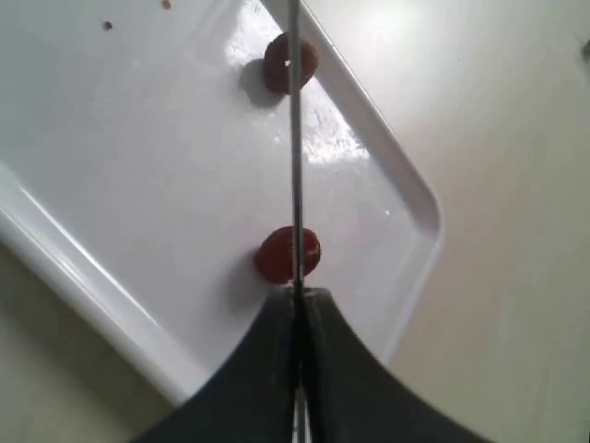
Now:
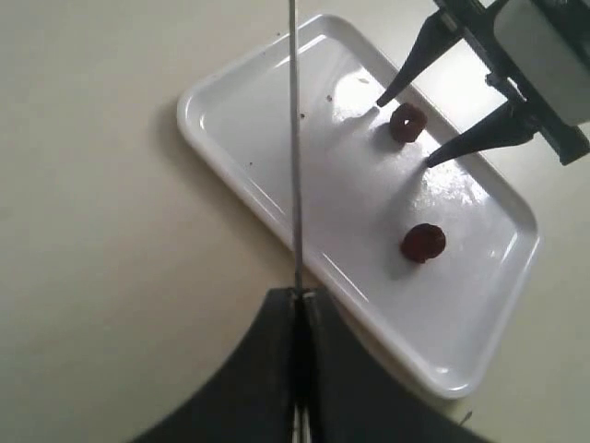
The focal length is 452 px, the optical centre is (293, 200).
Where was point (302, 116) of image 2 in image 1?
[109, 28]
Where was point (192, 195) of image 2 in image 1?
out of view
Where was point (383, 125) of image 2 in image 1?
[252, 62]
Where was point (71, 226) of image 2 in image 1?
out of view
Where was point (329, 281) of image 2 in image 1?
[116, 334]
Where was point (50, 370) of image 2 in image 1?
out of view
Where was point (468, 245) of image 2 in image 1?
[353, 249]
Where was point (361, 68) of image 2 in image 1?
out of view
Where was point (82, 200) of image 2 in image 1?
out of view
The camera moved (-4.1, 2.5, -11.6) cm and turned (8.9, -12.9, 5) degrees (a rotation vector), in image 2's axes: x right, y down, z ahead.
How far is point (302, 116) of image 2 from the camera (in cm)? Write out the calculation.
Same point in image 1: (109, 28)
Lens distortion: small
Corrected for the turn = (109, 28) rotated by (-8.9, 12.9, -5) degrees = (215, 123)
Disparity in x = 215 − 302 = -87 px
Pixels from centre = 215 − 293 = -78 px
Depth = (focal length × move right − pixels from centre × move ahead) / disparity = (452 × (-4.1) − (-78) × (-11.6)) / (-87) = (-1853.2 − 904.8) / (-87) = -2758 / (-87) = 31.7 cm
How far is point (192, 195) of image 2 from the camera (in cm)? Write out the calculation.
Same point in image 1: out of view, so can't triangulate
Depth by eye ≈ 26.7 cm
